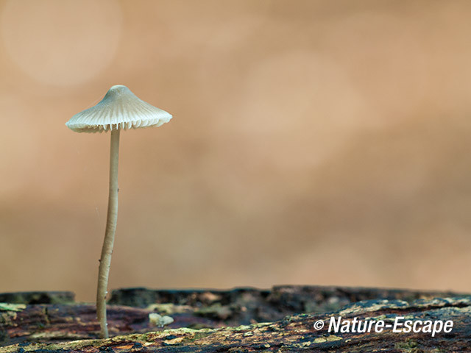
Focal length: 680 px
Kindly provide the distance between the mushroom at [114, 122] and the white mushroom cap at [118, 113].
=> 0.4 centimeters
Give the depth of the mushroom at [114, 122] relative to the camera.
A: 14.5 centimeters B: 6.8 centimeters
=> A
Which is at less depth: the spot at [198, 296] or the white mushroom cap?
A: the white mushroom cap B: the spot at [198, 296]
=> A
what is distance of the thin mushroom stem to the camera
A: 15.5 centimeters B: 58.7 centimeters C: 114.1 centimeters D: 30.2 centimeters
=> A
